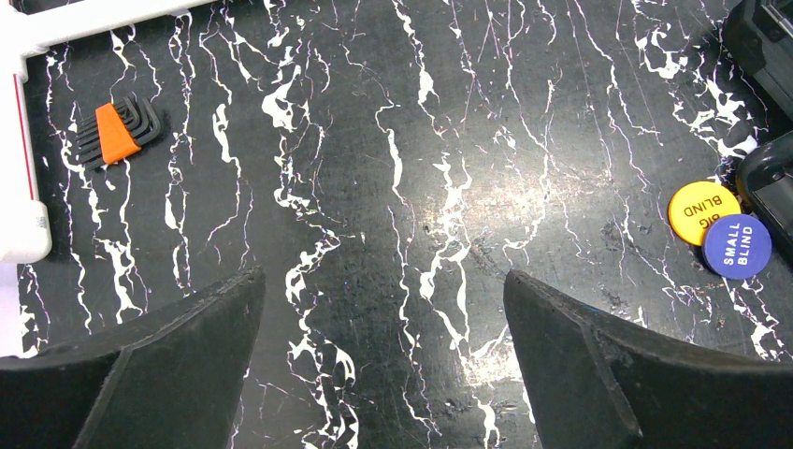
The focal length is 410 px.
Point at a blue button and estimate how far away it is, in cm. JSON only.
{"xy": [736, 247], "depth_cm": 29.0}
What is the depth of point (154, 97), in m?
0.357
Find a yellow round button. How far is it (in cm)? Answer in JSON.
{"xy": [703, 201], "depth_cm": 29.8}
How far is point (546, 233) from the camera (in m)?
0.311
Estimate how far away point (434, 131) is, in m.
0.329
